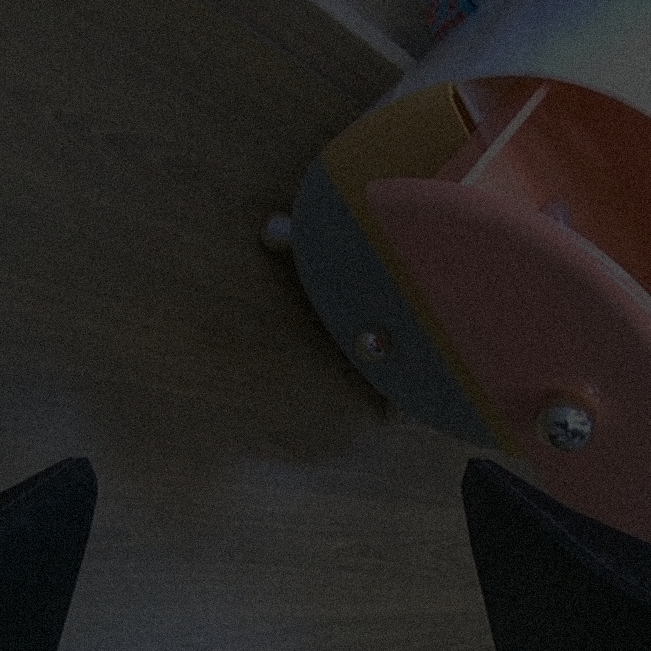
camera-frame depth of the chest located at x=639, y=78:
257 mm
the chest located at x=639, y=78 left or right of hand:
Right
